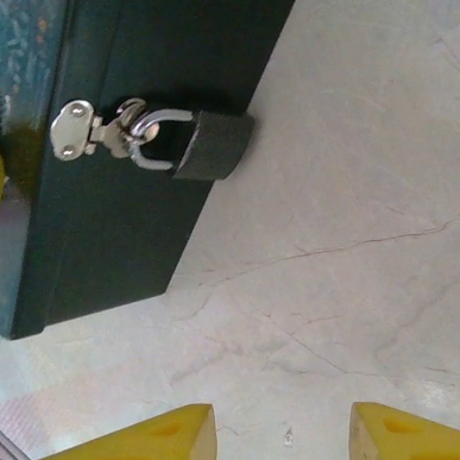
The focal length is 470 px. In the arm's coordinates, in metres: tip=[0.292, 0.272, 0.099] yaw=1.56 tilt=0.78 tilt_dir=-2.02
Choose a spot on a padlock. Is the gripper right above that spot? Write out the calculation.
Padlock: at (214, 145)
Going straight down, the gripper lands at: (455, 321)
Gap right in the image ≈ -0.089 m
Gap up in the image ≈ 0.062 m
Image right, in the arm's axes = (cos(yaw), sin(yaw)) = (cos(1.56), sin(1.56)) = (0.011, 1.000)
Image up, in the arm's axes = (-sin(yaw), cos(yaw)) = (-1.000, 0.011)
Move = gap right × image right + gap up × image up = -0.089 × (0.011, 1.000) + 0.062 × (-1.000, 0.011) = (-0.063, -0.088) m
Goal = tip + move = (0.292, 0.272) + (-0.063, -0.088) = (0.229, 0.184) m
Length of the move = √((-0.063)² + (-0.088)²) = 0.108 m
Lined up (within 0.02 m)? 0.108 ≥ 0.02, so no
